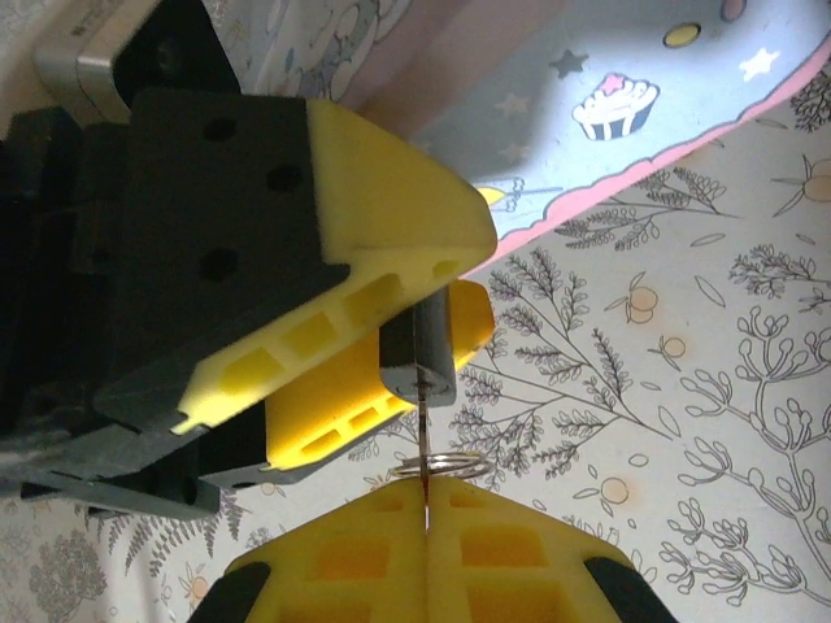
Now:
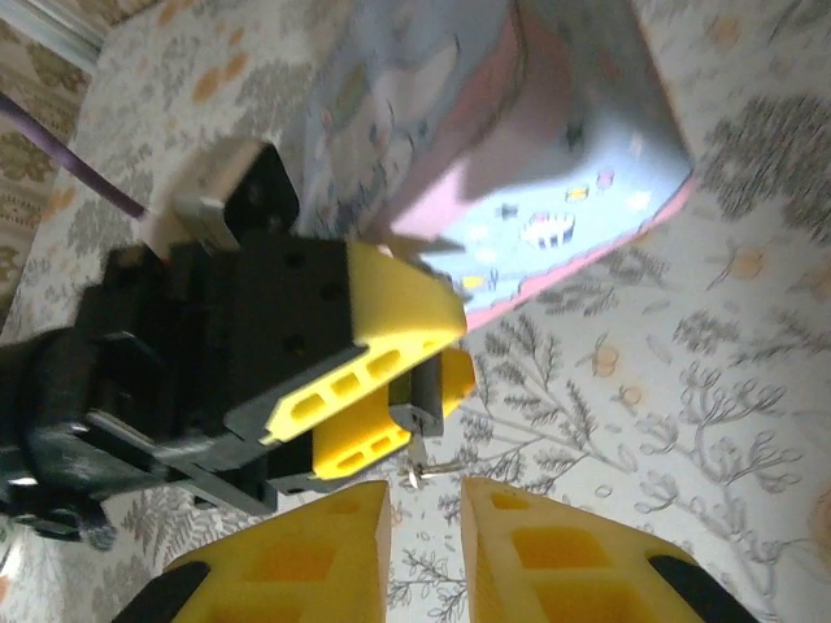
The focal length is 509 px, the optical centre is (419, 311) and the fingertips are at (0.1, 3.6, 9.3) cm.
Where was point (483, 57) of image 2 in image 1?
out of view
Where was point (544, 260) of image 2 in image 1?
[595, 162]
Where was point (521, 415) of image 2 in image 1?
[536, 370]
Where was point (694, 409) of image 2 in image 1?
[753, 363]
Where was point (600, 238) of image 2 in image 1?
[682, 130]
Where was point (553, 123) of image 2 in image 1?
out of view
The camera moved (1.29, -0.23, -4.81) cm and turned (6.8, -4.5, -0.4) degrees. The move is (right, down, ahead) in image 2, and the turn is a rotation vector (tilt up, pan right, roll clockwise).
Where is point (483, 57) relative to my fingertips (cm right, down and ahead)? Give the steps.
In image 1: out of view, so can't triangulate
Depth by eye ≈ 13.0 cm
Right of the camera = (x − centre x) × depth ÷ focal length = (483 − 419) × 13.0 ÷ 509 = 1.6 cm
Down from the camera = (y − centre y) × depth ÷ focal length = (57 − 311) × 13.0 ÷ 509 = -6.5 cm
From the fingertips = (right, down, depth) − fingertips = (1.6, -6.5, 13.0) − (0.1, 3.6, 9.3) = (1.5, -10.1, 3.7) cm
Would the fingertips close on that exact spot? no
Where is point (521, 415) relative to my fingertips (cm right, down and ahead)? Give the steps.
In image 1: (536, 370)
Lens distortion: small
Without the rotation = (536, 370) rotated by (-6.8, 4.5, 0.4) degrees = (581, 435)
Parallax in x = 581 − 521 = 60 px
Pixels from centre = 581 − 419 = 162 px
Depth = (focal length × move right − pixels from centre × move ahead) ÷ parallax = (509 × 1.29 − 162 × (-4.81)) ÷ 60 = (656.61 − (-779.22)) ÷ 60 = 1435.83 ÷ 60 = 23.9 cm
Right of the camera = (x − centre x) × depth ÷ focal length = (521 − 419) × 23.9 ÷ 509 = 4.8 cm
Down from the camera = (y − centre y) × depth ÷ focal length = (415 − 311) × 23.9 ÷ 509 = 4.9 cm
From the fingertips = (right, down, depth) − fingertips = (4.8, 4.9, 23.9) − (0.1, 3.6, 9.3) = (4.7, 1.3, 14.6) cm
Would the fingertips close on that exact spot? no
